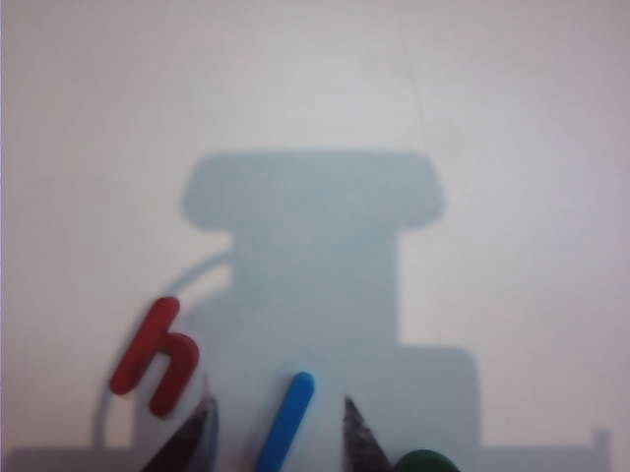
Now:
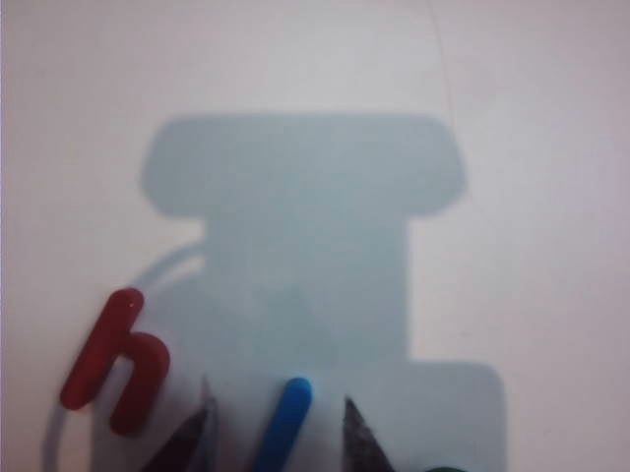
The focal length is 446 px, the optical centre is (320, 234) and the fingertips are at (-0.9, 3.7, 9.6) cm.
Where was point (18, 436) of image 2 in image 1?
[71, 418]
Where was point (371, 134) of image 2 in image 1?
[366, 167]
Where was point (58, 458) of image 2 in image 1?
[105, 437]
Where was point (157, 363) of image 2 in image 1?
[189, 358]
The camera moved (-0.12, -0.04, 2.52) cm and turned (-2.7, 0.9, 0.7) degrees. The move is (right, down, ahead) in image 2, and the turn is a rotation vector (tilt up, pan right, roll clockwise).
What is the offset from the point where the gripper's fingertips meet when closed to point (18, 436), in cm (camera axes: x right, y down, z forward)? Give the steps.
In image 1: (71, 418)
Lens distortion: small
Corrected for the turn = (71, 418) rotated by (2.7, -0.9, -0.7) degrees = (69, 398)
Parallax in x = 69 - 18 = 51 px
Pixels from centre = 69 - 320 = -251 px
Depth = (focal length × move right - pixels from centre × move ahead) / parallax = (446 × (-0.12) - (-251) × 2.52) / 51 = (-53.52 - (-632.52)) / 51 = 579 / 51 = 11.4 cm
Right of the camera = (x - centre x) × depth / focal length = (18 - 320) × 11.4 / 446 = -7.7 cm
Down from the camera = (y - centre y) × depth / focal length = (436 - 234) × 11.4 / 446 = 5.2 cm
From the fingertips = (right, down, depth) - fingertips = (-7.7, 5.2, 11.4) - (-0.9, 3.7, 9.6) = (-6.8, 1.5, 1.8) cm
If I closed now, would that point be between the fingertips? no
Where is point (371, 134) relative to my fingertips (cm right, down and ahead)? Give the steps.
In image 1: (366, 167)
Lens distortion: small
Corrected for the turn = (366, 167) rotated by (2.7, -0.9, -0.7) degrees = (358, 145)
Parallax in x = 358 - 371 = -13 px
Pixels from centre = 358 - 320 = 38 px
Depth = (focal length × move right - pixels from centre × move ahead) / parallax = (446 × (-0.12) - 38 × 2.52) / (-13) = (-53.52 - 95.76) / (-13) = -149.28 / (-13) = 11.5 cm
Right of the camera = (x - centre x) × depth / focal length = (371 - 320) × 11.5 / 446 = 1.3 cm
Down from the camera = (y - centre y) × depth / focal length = (134 - 234) × 11.5 / 446 = -2.6 cm
From the fingertips = (right, down, depth) - fingertips = (1.3, -2.6, 11.5) - (-0.9, 3.7, 9.6) = (2.2, -6.3, 1.9) cm
If I closed now, would that point be between the fingertips? no
